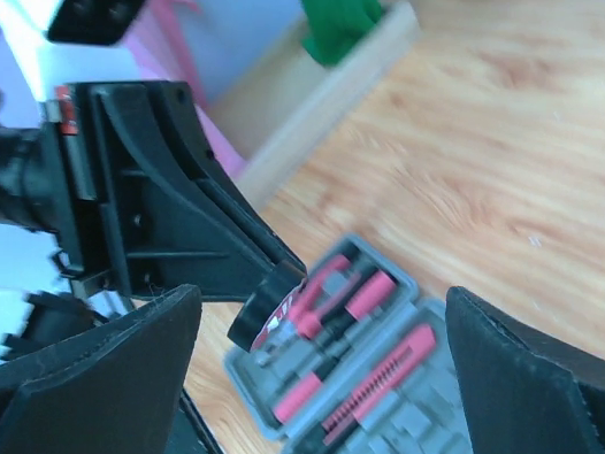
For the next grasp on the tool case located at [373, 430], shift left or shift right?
From what I can see, right.
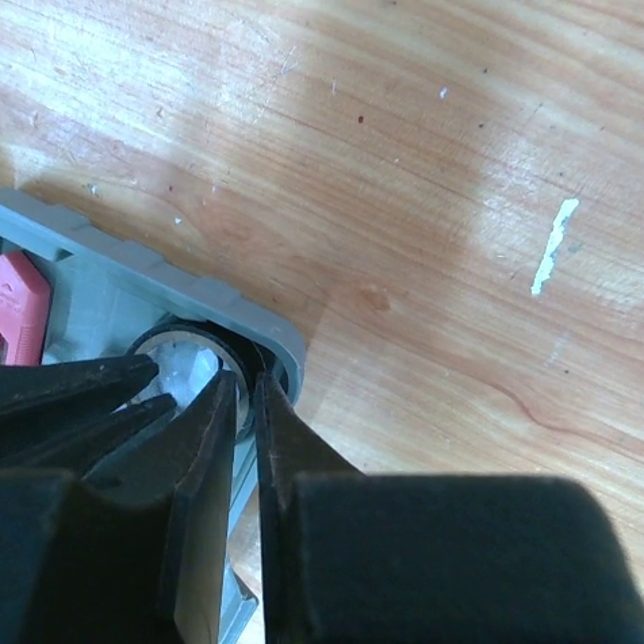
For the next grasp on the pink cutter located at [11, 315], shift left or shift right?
From what I can see, left.
